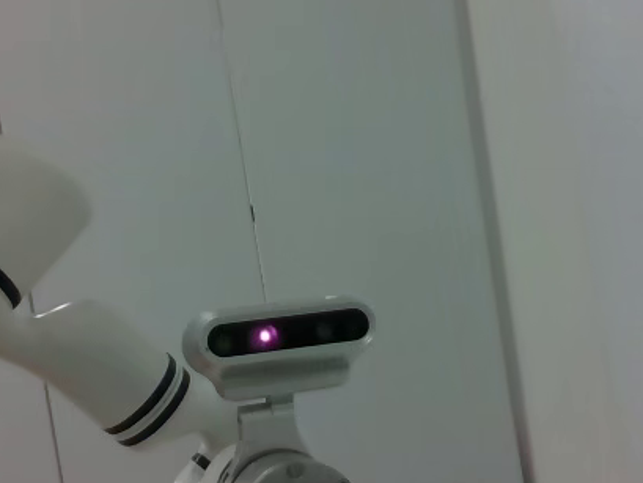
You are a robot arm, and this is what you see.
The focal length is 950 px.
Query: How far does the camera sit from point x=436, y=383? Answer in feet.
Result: About 4.2 ft.
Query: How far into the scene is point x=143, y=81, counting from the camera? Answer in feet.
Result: About 4.0 ft.
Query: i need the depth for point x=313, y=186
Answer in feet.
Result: About 4.1 ft.
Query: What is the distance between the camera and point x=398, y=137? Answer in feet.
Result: About 4.1 ft.
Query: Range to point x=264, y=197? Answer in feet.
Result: About 4.1 ft.
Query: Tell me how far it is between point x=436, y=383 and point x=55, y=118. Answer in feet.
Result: About 2.0 ft.
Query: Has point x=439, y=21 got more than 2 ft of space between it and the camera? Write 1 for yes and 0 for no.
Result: 1
